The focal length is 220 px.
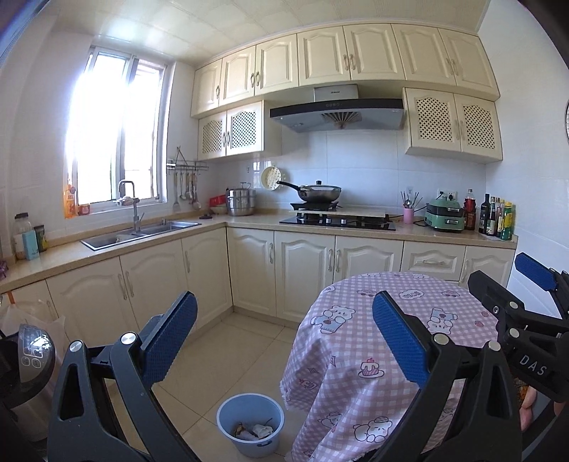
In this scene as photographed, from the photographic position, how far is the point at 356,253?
1.245 m

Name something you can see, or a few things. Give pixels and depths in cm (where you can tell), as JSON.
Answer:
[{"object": "blue bin", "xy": [250, 423]}, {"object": "pink checked cloth", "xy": [356, 355], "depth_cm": 37.5}, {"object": "stove", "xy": [338, 220], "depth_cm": 140.5}, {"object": "pan", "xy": [318, 192], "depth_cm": 150.2}, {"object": "tiled floor", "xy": [221, 355], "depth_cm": 122.4}]

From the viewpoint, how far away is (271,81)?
140.6 centimetres

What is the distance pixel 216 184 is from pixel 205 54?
1.402 meters

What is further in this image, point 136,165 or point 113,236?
point 136,165

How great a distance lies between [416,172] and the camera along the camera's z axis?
4.844 ft

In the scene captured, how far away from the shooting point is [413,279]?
71.0 centimetres

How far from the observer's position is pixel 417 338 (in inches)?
2.82

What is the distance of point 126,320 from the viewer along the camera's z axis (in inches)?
34.21

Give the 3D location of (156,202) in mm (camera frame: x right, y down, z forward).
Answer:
(-1104, -246, 1662)

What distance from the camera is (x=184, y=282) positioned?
1.268 meters

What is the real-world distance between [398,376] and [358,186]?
159.5 centimetres

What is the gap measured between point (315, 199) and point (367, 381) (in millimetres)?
1308

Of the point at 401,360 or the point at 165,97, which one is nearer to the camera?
the point at 401,360

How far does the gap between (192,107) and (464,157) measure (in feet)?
7.953

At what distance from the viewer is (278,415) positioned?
61.7cm

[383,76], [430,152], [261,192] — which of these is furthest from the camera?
[261,192]

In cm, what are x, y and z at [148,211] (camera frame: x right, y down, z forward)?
(-111.2, -16.0, 154.9)
